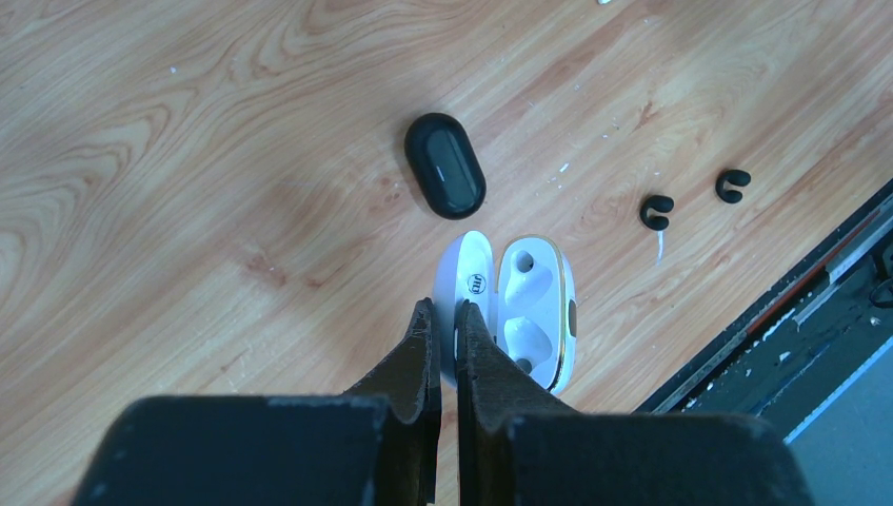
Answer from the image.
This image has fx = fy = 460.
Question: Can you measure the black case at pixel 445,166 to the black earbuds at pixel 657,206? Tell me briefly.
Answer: Approximately 17.0 cm.

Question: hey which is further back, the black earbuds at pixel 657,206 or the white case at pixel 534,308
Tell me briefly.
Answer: The black earbuds is the more distant one.

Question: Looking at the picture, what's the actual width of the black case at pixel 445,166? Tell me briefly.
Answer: Around 3.9 cm across.

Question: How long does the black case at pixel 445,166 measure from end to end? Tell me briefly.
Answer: around 6.7 cm

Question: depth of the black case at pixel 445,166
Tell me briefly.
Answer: I'd say 27.2 cm.

